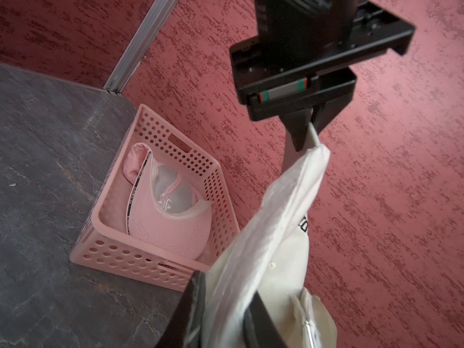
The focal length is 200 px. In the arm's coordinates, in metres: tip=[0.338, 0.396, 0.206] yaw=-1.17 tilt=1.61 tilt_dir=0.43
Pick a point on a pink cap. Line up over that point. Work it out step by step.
Pink cap: at (168, 228)
Where the gripper would land: below the image
Offset right in the image ~ 0.020 m
Offset up in the image ~ 0.201 m
Image right, in the arm's axes = (cos(yaw), sin(yaw)) = (cos(-1.17), sin(-1.17)) = (0.390, -0.921)
Image up, in the arm's axes = (-sin(yaw), cos(yaw)) = (0.921, 0.390)
Move = offset right * image right + offset up * image up = 0.020 * (0.390, -0.921) + 0.201 * (0.921, 0.390) = (0.193, 0.060) m
New position = tip + move = (0.338, 0.396) + (0.193, 0.060) = (0.531, 0.456) m
Distance to move = sqrt(0.193**2 + 0.060**2) = 0.202 m
Lined up before the move (within 0.02 m)? 0.202 >= 0.02, so no
